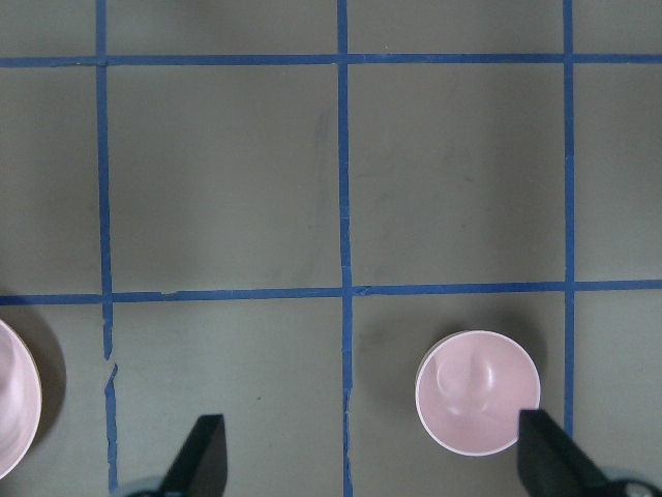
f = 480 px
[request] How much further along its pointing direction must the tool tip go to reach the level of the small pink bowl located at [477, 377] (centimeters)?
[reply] 33.2 centimeters
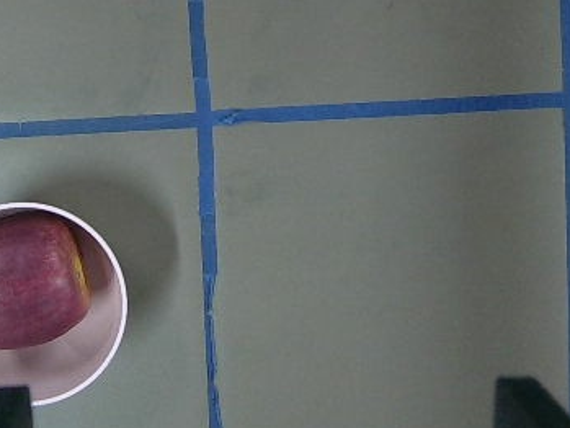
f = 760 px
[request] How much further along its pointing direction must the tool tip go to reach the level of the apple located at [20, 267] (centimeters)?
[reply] 27.8 centimeters
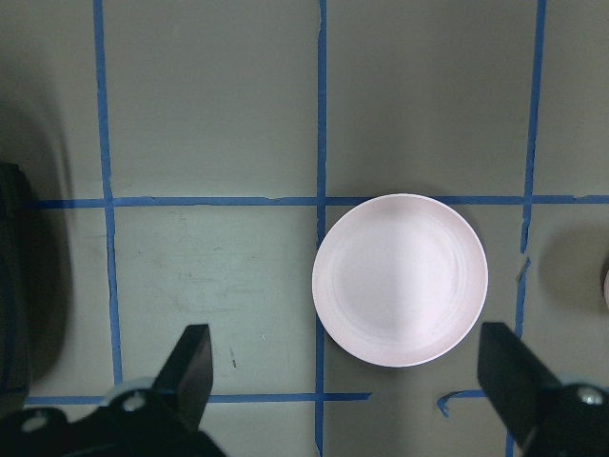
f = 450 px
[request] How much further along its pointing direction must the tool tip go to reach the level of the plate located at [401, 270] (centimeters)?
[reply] 35.2 centimeters
